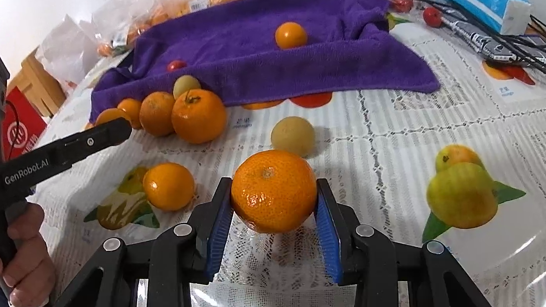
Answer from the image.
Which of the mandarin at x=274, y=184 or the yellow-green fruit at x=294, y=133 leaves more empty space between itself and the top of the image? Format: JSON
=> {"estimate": "the mandarin"}
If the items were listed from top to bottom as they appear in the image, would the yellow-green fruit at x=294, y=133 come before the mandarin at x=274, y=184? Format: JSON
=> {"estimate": "yes"}
